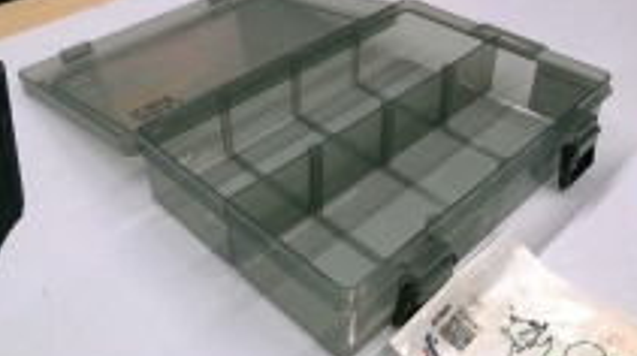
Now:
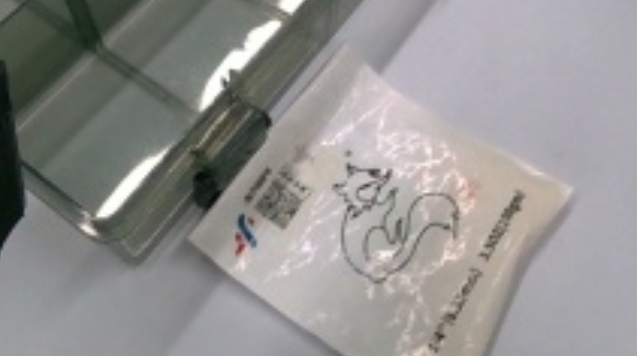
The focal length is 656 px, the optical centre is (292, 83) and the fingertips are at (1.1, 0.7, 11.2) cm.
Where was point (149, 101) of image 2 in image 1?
[355, 253]
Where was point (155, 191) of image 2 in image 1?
[380, 279]
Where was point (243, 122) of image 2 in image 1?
[436, 257]
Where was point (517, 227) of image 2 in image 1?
out of view
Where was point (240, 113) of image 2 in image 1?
[436, 249]
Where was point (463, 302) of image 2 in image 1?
out of view
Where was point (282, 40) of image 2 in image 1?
[467, 204]
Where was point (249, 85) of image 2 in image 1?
[444, 230]
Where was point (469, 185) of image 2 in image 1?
[614, 338]
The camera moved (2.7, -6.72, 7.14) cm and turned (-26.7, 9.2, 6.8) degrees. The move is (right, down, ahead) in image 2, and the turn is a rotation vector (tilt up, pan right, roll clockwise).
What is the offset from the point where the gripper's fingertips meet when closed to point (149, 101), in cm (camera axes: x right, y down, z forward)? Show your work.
In image 1: (355, 253)
Lens distortion: small
Corrected for the turn = (355, 253) rotated by (26.7, -9.2, -6.8) degrees = (249, -61)
Disparity in y = -61 - 101 = -162 px
Pixels from centre = -61 - 83 = -144 px
Depth = (focal length * move down - pixels from centre * move ahead) / disparity = (656 * (-6.72) - (-144) * 7.14) / (-162) = (-4408.32 - (-1028.16)) / (-162) = -3380.16 / (-162) = 20.9 cm
Right of the camera = (x - centre x) * depth / focal length = (149 - 292) * 20.9 / 656 = -4.6 cm
Down from the camera = (y - centre y) * depth / focal length = (101 - 83) * 20.9 / 656 = 0.6 cm
From the fingertips = (right, down, depth) - fingertips = (-4.6, 0.6, 20.9) - (1.1, 0.7, 11.2) = (-5.7, -0.1, 9.7) cm
Between the fingers? no
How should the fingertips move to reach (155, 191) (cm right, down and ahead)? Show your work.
In image 1: (380, 279)
Lens distortion: small
Corrected for the turn = (380, 279) rotated by (26.7, -9.2, -6.8) degrees = (275, -39)
Disparity in y = -39 - 191 = -230 px
Pixels from centre = -39 - 83 = -122 px
Depth = (focal length * move down - pixels from centre * move ahead) / disparity = (656 * (-6.72) - (-122) * 7.14) / (-230) = (-4408.32 - (-871.08)) / (-230) = -3537.24 / (-230) = 15.4 cm
Right of the camera = (x - centre x) * depth / focal length = (155 - 292) * 15.4 / 656 = -3.2 cm
Down from the camera = (y - centre y) * depth / focal length = (191 - 83) * 15.4 / 656 = 2.5 cm
From the fingertips = (right, down, depth) - fingertips = (-3.2, 2.5, 15.4) - (1.1, 0.7, 11.2) = (-4.3, 1.8, 4.2) cm
Between the fingers? no
